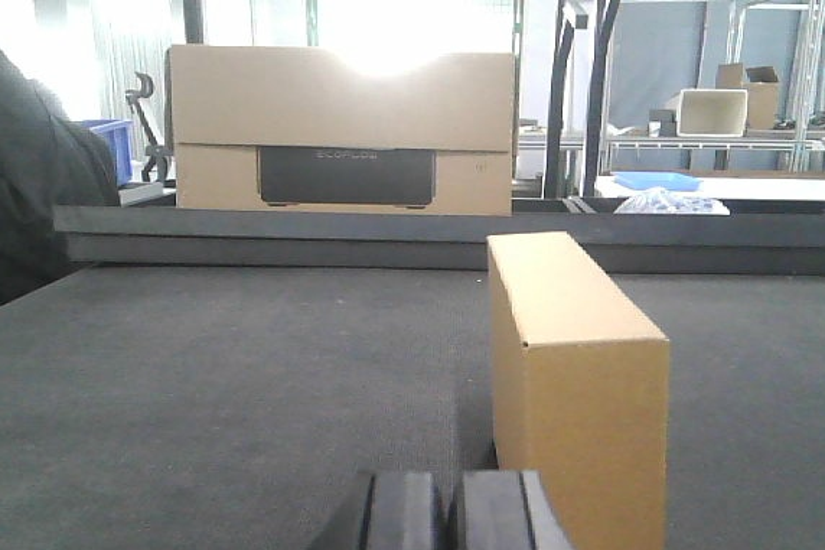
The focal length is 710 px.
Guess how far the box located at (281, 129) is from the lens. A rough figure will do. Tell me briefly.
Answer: Along the camera's viewing axis, the box located at (281, 129) is 37 inches out.
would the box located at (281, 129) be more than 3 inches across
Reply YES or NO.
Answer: YES
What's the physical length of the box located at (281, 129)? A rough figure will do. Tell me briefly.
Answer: Tip to tip, the box located at (281, 129) measures about 18 inches.
